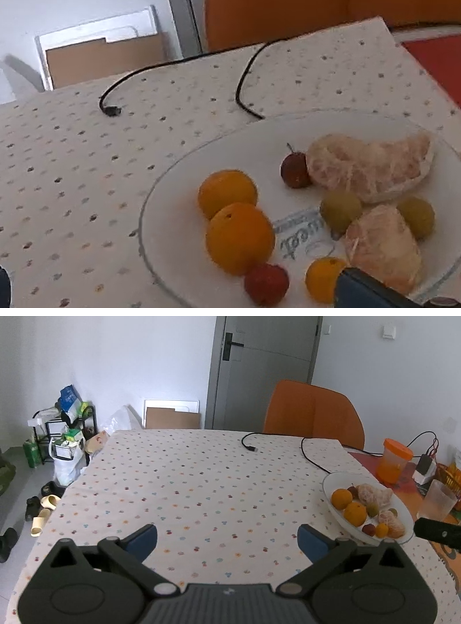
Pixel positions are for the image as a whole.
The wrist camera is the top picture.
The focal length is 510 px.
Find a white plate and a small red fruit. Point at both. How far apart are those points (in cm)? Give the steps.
White plate: pixel (457, 176), depth: about 27.8 cm
Small red fruit: pixel (267, 283), depth: about 26.7 cm
Offset across the image: about 13.6 cm
Depth offset = 27.8 - 26.7 = 1.1 cm
Total distance = sqrt(offset across the image^2 + depth offset^2) = sqrt(13.6^2 + 1.1^2) = 13.6 cm
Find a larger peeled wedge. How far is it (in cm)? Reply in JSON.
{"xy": [372, 166], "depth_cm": 31.5}
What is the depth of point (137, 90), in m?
0.595
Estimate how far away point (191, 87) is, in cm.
56.8
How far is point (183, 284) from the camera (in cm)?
27.5
